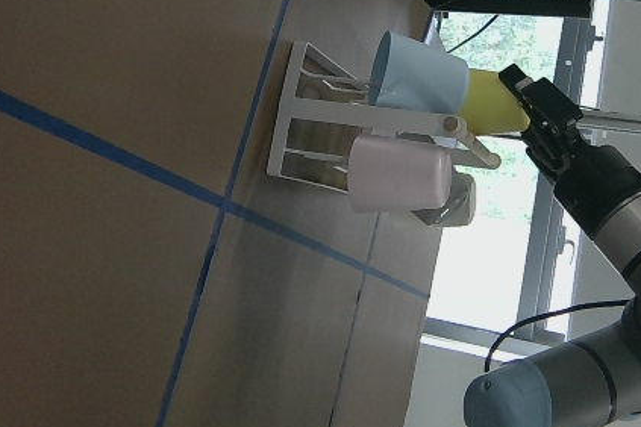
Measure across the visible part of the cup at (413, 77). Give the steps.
True span ≈ 9.4 cm
Endpoints: (372, 66), (467, 92)
Span in pixels = √((467 - 372)² + (92 - 66)²) = 98 px
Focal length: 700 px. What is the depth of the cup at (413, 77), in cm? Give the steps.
Depth = focal length · true span / span in pixels = 700 · 9.4 / 98 = 67.1 cm
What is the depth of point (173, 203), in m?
0.53
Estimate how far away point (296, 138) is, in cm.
69.9
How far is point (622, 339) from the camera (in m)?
0.59
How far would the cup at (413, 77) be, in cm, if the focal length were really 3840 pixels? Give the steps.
Depth = focal length · true span / span in pixels = 3840 · 9.4 / 98 = 368.3 cm
